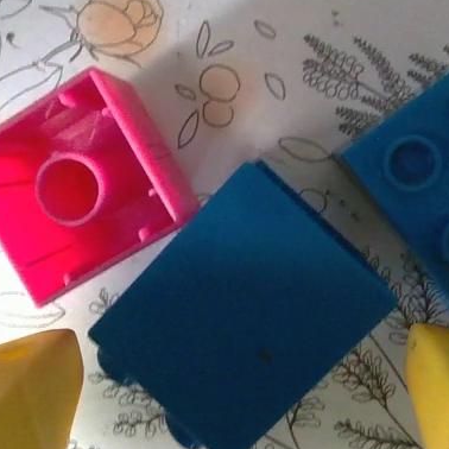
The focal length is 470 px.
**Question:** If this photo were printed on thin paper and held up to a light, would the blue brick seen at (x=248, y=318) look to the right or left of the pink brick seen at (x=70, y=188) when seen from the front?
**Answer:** right

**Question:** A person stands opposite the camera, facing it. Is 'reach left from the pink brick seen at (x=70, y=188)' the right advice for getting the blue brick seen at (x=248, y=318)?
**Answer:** yes

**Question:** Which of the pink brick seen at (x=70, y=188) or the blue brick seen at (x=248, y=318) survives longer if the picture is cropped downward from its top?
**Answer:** the blue brick

